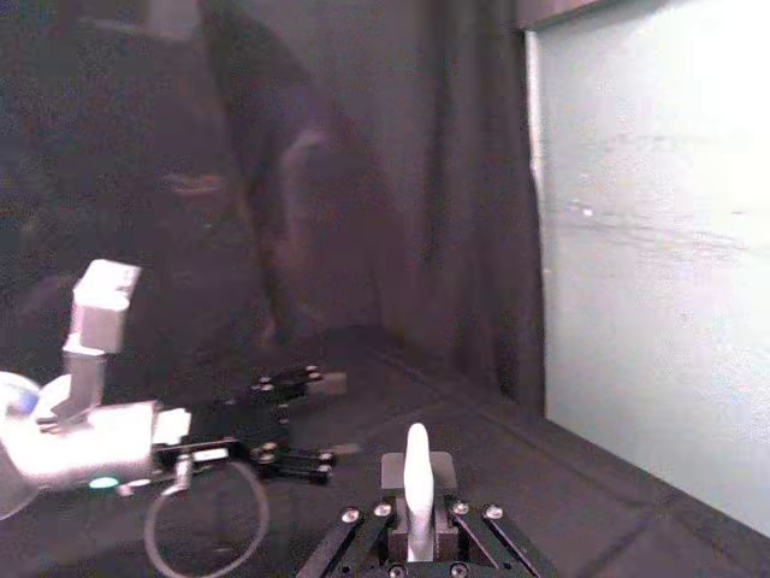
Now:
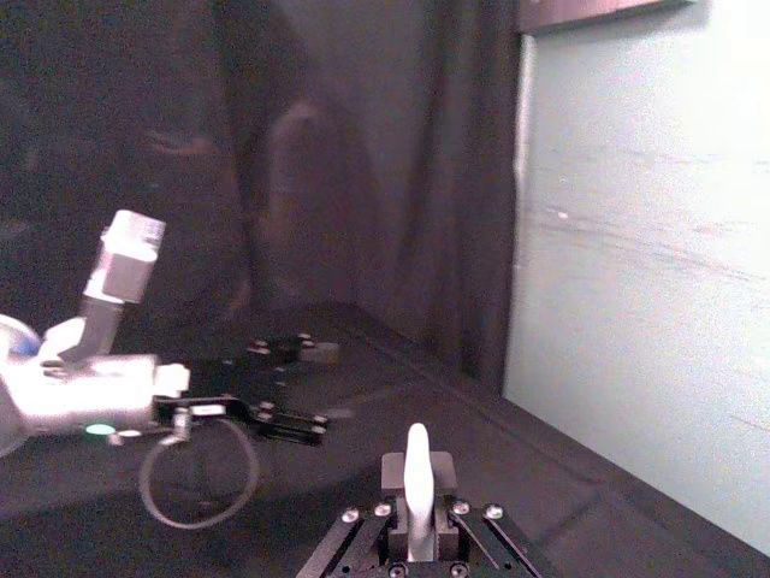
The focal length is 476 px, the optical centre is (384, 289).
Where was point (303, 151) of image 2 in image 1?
[311, 176]
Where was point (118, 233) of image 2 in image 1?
[89, 284]
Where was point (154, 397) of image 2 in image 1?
[153, 446]
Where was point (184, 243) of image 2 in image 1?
[203, 281]
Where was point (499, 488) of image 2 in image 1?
[531, 512]
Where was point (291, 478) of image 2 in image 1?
[311, 517]
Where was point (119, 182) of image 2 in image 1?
[135, 227]
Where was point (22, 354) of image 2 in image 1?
[23, 411]
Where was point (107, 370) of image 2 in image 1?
[104, 421]
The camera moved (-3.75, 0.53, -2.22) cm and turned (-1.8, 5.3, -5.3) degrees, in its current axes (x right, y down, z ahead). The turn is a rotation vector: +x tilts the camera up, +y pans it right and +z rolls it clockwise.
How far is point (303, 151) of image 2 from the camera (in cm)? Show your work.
Same point in image 1: (311, 176)
Lens distortion: small
With the camera's turn undone = (311, 176) rotated by (1.8, -5.3, 5.3) degrees = (276, 149)
Parallax in x = 276 - 303 = -27 px
Pixels from centre = 276 - 384 = -108 px
Depth = (focal length · move right - pixels from centre · move ahead) / parallax = (476 · (-3.75) - (-108) · (-2.22)) / (-27) = (-1785 - 239.76) / (-27) = -2024.76 / (-27) = 75.0 cm
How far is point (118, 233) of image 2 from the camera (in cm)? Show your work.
Same point in image 1: (89, 284)
Lens distortion: small
With the camera's turn undone = (89, 284) rotated by (1.8, -5.3, 5.3) degrees = (26, 237)
Parallax in x = 26 - 118 = -92 px
Pixels from centre = 26 - 384 = -358 px
Depth = (focal length · move right - pixels from centre · move ahead) / parallax = (476 · (-3.75) - (-358) · (-2.22)) / (-92) = (-1785 - 794.76) / (-92) = -2579.76 / (-92) = 28.0 cm
